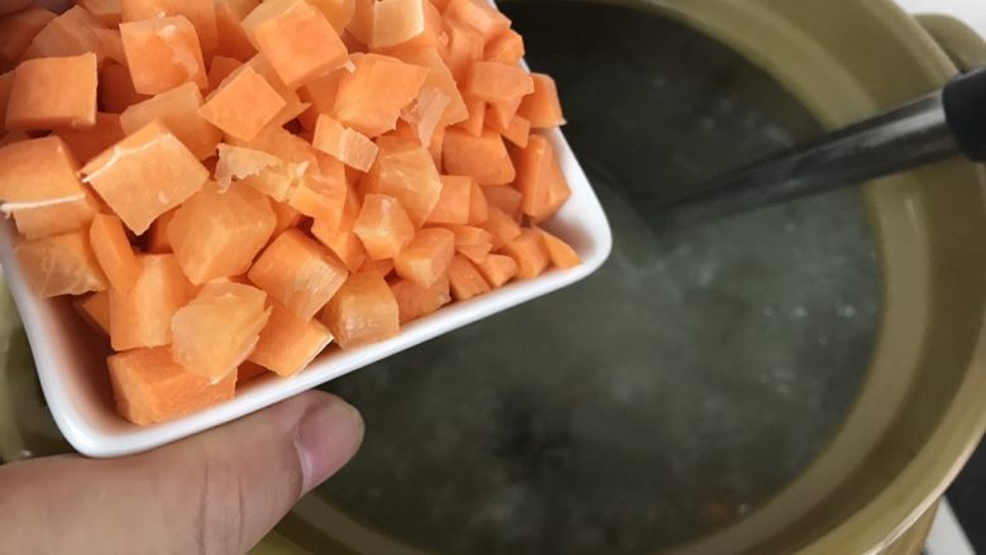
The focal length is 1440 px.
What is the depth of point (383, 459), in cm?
31.2
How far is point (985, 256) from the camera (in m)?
0.312
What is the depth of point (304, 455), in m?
0.259
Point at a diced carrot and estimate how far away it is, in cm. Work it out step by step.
Location: (146, 176)
Opposite edges: (92, 187), (199, 162)
Span in the image = sqrt((199 - 92)^2 + (187 - 162)^2) = 110 px
Actual span ≈ 1.8 cm
Distance from the camera = focal length * actual span / span in the image = 1440 * 1.8 / 110 = 23.6 cm
